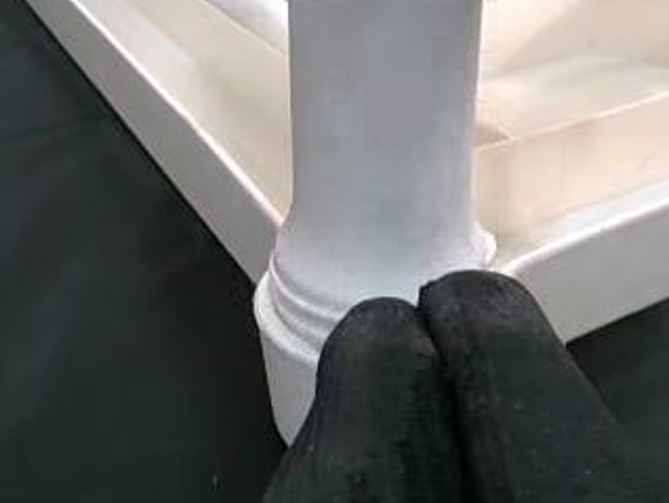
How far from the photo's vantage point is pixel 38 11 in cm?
40.6

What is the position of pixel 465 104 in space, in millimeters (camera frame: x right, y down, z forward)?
(20, -23, 131)

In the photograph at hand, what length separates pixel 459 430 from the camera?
0.071m

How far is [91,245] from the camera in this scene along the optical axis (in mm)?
255

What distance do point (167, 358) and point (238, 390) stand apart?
23 mm

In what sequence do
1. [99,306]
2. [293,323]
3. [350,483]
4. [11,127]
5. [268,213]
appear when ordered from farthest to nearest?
[11,127], [99,306], [268,213], [293,323], [350,483]

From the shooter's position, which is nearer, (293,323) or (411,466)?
(411,466)

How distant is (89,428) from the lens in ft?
0.630

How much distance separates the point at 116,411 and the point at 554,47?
0.774 ft

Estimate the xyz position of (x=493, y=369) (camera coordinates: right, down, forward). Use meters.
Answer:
(0.014, 0.010, 0.074)

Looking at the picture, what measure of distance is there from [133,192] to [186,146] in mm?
54

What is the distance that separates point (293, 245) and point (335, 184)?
0.017 metres

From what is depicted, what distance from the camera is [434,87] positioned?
125mm

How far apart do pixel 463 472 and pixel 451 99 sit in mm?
73

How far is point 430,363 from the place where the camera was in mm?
77

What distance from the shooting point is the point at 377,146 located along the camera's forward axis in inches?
5.04

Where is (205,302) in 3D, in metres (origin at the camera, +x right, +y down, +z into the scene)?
(-0.035, 0.014, 0.228)

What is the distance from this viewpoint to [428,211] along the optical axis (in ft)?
0.440

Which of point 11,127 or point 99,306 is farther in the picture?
point 11,127

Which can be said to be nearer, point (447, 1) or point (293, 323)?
point (447, 1)

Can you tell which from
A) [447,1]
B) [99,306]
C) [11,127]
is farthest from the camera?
[11,127]

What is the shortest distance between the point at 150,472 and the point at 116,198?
0.392ft

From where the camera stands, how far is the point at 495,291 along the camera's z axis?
93 mm
